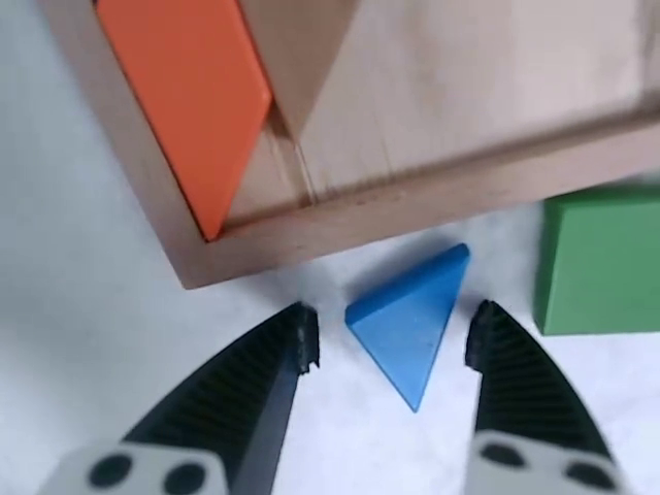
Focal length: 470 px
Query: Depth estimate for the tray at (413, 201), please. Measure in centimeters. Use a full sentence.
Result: The tray at (413, 201) is at a depth of 10.7 cm.
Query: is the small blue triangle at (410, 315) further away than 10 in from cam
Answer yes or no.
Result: no
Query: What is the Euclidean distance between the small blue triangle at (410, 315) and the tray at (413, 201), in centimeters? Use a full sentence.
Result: Going straight from the small blue triangle at (410, 315) to the tray at (413, 201) covers 3.0 cm.
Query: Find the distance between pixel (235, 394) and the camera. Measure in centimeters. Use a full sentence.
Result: Pixel (235, 394) is at a depth of 9.3 cm.
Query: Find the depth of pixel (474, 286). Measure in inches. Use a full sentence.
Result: Pixel (474, 286) is at a depth of 4.8 in.
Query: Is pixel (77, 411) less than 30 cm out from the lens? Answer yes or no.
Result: yes
